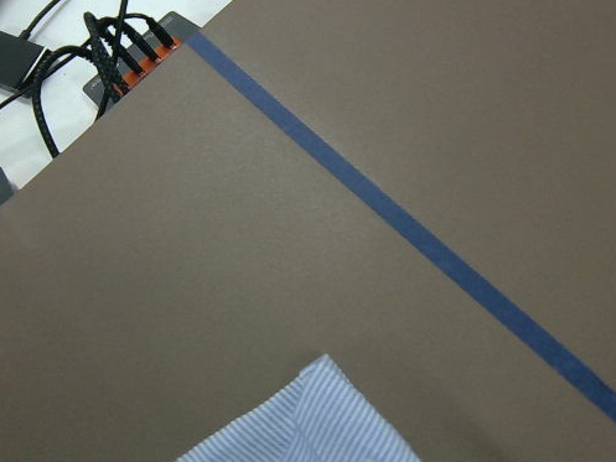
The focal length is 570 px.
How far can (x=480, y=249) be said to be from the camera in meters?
0.26

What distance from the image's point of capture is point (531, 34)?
28.7 cm

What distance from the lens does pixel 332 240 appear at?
26.9 cm

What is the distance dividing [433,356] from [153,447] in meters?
0.13

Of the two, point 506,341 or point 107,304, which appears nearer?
point 506,341

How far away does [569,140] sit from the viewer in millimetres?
264

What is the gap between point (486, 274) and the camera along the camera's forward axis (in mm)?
251

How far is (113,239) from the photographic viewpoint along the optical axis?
0.951ft

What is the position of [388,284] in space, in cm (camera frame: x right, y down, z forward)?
(3.6, 2.4, 25.7)

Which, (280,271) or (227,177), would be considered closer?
(280,271)

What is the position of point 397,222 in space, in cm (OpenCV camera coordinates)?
(4.2, -0.4, 26.7)

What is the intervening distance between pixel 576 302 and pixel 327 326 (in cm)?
10.7

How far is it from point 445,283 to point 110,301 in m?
0.16

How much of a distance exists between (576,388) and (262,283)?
0.14 m

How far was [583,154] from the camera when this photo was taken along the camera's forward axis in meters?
0.26

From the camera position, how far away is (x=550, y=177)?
0.853 feet

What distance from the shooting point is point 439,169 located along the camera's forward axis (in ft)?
0.89

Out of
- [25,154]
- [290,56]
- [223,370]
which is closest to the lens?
[223,370]

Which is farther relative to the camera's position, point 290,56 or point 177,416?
point 290,56

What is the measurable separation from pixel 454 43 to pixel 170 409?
0.739 ft

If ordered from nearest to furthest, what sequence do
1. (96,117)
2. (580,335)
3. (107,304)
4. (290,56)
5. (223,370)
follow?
(580,335)
(223,370)
(107,304)
(290,56)
(96,117)

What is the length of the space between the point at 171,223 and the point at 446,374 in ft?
0.49

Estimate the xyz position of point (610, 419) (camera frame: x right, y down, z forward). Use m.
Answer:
(0.119, 0.074, 0.223)
